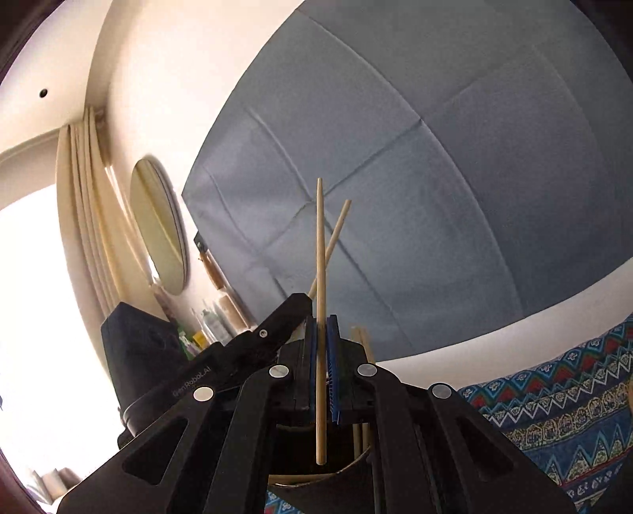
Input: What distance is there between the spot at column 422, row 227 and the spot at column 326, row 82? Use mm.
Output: Close to 250 mm.
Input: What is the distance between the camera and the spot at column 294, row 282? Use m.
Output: That's 0.476 m.
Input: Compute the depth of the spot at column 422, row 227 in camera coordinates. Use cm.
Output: 29.4 cm.
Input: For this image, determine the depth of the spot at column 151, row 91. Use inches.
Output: 21.9 in, roughly.
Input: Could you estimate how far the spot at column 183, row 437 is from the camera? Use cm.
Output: That's 4.3 cm.
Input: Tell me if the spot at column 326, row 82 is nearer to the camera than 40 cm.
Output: yes
